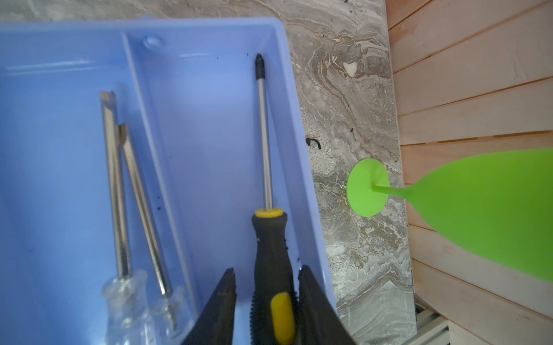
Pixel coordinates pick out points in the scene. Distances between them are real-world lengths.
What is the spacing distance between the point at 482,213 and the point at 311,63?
7.94 inches

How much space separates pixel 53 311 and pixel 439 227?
0.26m

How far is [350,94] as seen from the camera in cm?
25.0

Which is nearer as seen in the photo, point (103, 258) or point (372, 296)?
point (103, 258)

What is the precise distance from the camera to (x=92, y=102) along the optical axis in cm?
8.0

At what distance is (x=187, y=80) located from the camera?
91 mm

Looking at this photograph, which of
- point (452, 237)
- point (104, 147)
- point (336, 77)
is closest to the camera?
point (104, 147)

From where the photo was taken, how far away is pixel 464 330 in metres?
0.31

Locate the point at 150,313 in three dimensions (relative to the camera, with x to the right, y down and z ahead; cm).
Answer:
(-4.7, 5.7, 8.1)

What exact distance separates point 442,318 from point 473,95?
1.119ft

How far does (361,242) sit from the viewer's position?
0.865ft

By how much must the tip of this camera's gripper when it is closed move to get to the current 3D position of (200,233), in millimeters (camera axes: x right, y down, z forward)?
(-29, -21, 0)

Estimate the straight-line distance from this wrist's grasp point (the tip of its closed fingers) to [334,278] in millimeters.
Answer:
201

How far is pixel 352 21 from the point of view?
0.25m

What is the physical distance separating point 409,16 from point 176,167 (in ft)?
1.33

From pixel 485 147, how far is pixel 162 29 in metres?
0.37

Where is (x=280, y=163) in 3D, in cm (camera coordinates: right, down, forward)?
(0.9, -0.3, 10.6)

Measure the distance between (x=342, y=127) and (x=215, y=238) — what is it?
0.21 m

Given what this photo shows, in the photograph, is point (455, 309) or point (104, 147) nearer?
point (104, 147)

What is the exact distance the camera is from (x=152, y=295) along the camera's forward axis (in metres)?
0.08

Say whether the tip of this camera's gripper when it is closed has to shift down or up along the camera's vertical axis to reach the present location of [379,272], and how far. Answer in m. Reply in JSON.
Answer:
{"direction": "down", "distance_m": 0.088}

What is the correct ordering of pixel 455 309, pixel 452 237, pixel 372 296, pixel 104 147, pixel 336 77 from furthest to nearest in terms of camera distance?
pixel 455 309
pixel 372 296
pixel 336 77
pixel 452 237
pixel 104 147

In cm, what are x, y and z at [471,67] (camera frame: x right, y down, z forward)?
(26.7, -12.1, 24.6)

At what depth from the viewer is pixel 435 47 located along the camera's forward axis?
27.5 cm

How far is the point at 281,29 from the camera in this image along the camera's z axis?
0.08 metres

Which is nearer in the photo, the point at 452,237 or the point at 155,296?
the point at 155,296

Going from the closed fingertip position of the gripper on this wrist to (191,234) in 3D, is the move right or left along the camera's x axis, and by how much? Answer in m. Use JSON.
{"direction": "left", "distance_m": 0.033}
